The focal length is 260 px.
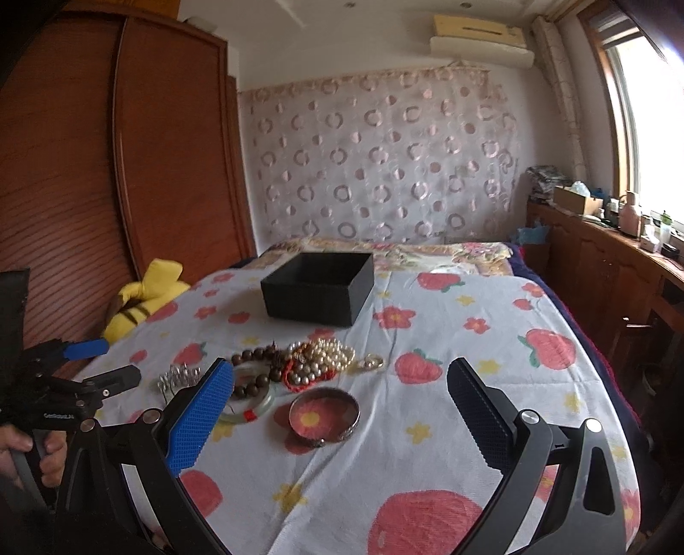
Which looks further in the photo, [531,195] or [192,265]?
[531,195]

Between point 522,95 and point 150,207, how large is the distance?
2.625m

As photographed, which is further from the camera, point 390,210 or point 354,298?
point 390,210

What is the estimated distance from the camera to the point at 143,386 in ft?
0.783

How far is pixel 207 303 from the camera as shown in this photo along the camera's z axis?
1.420ft

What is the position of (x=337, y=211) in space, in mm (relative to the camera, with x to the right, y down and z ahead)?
(-24, -653, 2186)

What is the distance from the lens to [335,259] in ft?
1.404

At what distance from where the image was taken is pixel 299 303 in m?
0.336

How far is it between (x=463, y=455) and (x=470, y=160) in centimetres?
214.7

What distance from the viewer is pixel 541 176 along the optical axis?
58.89 inches

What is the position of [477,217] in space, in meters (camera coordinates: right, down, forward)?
(1.113, -0.576, 1.893)

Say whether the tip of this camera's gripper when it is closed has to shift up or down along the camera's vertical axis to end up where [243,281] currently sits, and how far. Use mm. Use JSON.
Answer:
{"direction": "up", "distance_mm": 50}

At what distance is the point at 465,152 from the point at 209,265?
1.957 metres

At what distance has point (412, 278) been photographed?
0.438 m

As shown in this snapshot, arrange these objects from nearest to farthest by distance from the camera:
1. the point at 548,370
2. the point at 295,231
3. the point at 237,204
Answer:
the point at 548,370 → the point at 237,204 → the point at 295,231

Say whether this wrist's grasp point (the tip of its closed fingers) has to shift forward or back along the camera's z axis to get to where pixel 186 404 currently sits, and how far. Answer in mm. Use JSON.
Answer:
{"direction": "back", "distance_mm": 58}

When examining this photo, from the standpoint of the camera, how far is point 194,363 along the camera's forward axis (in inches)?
11.11

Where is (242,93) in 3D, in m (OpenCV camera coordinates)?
(-0.927, -1.832, 1.853)

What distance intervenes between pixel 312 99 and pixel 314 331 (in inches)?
86.97

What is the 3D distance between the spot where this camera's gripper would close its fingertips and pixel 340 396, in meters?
0.113

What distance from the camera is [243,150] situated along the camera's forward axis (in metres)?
2.103

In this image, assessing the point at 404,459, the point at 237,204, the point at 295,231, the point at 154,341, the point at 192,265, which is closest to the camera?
the point at 404,459

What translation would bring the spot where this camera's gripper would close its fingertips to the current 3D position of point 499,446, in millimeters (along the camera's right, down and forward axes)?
(47, 12, -71)

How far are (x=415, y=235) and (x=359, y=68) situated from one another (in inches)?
60.40

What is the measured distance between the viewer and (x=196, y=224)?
107.1cm

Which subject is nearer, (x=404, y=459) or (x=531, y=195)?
(x=404, y=459)

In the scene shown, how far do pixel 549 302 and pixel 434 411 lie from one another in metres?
0.285
